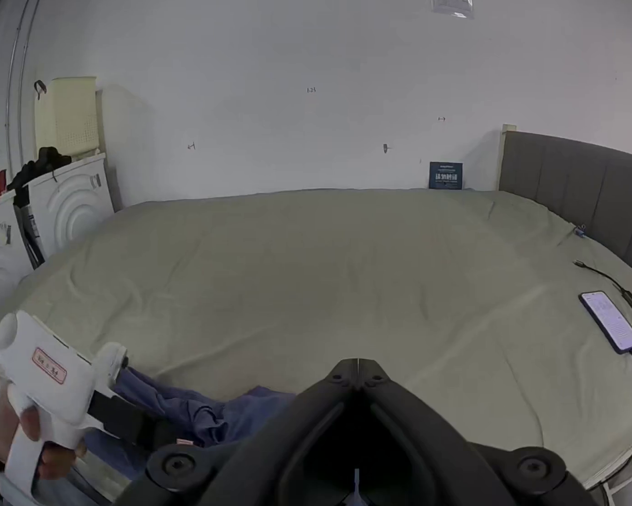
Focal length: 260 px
[request] Is point x=447, y=127 more remote from the camera than point x=151, y=375?
[reply] Yes
[request] what is distance of point x=542, y=83 to the camera
Give it in m. No need to be exact. Answer in a sentence.
[reply] Its depth is about 0.79 metres.
[request] quick q: point x=483, y=230 farther from cam than point x=271, y=119?
[reply] No
[request] How far is point x=361, y=107 from me, looking through this camera? Give it in m. No need to be exact. Tell me briefly.
[reply] Around 1.04 metres.
[request] how far point x=542, y=83 from point x=151, y=375
Give it in m. No need to be exact. Answer in a sentence.
[reply] They're about 1.83 metres apart.
